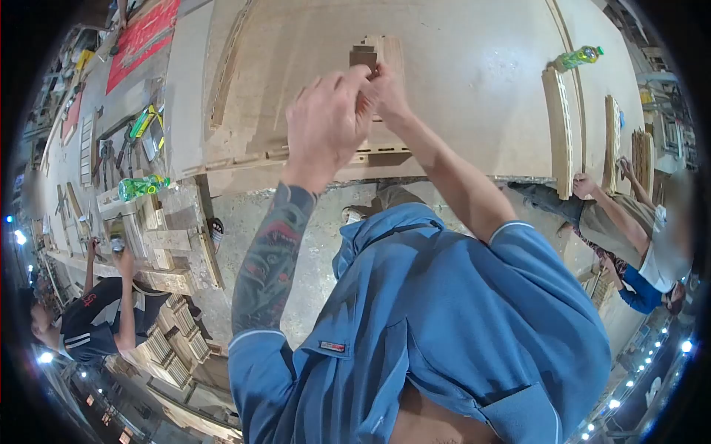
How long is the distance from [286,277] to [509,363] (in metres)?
0.253

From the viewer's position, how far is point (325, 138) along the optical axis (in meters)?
0.212

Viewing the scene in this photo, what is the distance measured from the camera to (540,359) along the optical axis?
120 millimetres

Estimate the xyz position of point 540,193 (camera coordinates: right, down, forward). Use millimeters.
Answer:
(987, -163, 953)

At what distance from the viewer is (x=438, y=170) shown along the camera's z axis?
330 mm

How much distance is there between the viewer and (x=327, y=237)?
1.456 meters

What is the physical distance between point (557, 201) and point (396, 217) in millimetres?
957

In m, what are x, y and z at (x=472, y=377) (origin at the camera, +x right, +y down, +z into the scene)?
(0.089, 0.123, 0.134)

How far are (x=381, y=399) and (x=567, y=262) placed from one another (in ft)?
9.447

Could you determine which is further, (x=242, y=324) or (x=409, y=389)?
(x=242, y=324)

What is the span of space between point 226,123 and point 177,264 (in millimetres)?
615

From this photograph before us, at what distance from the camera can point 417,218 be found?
0.569 m

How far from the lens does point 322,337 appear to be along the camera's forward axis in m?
0.231

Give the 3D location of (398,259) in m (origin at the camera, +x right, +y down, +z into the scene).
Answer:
(0.063, 0.061, 0.374)

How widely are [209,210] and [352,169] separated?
128.7cm

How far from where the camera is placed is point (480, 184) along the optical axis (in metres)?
0.299

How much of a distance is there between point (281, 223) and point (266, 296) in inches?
3.57

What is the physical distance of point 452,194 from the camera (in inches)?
12.90

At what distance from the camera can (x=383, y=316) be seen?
0.252m
